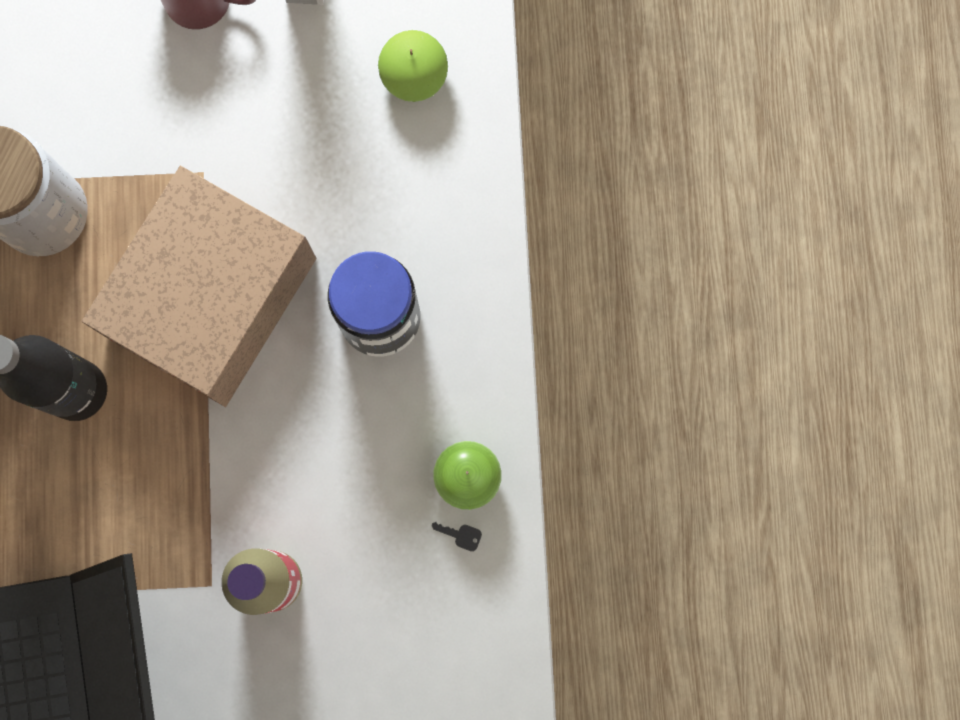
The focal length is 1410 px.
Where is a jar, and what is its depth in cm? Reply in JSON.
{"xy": [374, 303], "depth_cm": 123.2}
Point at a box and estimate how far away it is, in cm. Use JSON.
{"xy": [202, 285], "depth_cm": 127.1}
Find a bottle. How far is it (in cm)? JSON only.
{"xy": [50, 378], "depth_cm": 119.5}
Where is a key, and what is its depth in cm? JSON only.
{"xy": [461, 535], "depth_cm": 132.5}
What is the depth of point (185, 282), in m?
1.271
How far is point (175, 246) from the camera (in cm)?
127.6
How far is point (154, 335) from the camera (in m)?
1.264
